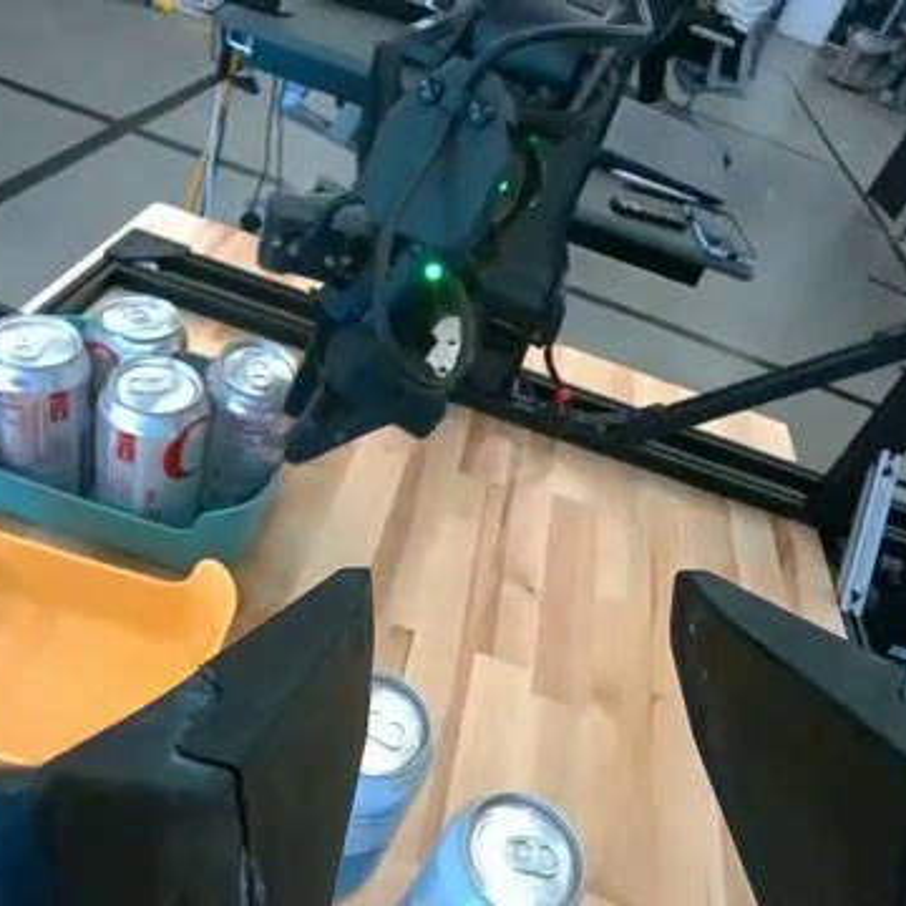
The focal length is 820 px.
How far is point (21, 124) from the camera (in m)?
2.776
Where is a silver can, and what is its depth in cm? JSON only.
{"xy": [33, 373], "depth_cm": 47.1}
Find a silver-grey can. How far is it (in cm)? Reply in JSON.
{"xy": [509, 859], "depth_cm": 33.9}
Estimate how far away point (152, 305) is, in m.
0.549
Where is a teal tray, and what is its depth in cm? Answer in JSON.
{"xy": [220, 539], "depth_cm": 51.8}
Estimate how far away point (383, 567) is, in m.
0.606
